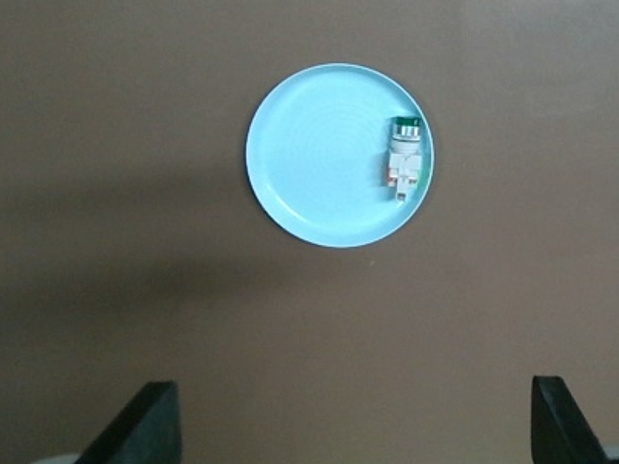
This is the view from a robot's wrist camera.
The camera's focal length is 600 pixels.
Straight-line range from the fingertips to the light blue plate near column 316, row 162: 44 centimeters.
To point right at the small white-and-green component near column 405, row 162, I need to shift 2 centimeters to the right and 3 centimeters up.
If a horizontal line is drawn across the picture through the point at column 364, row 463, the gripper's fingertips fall above it.
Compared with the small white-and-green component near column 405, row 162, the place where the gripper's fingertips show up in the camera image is lower.
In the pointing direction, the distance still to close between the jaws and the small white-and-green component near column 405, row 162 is 41 centimeters.
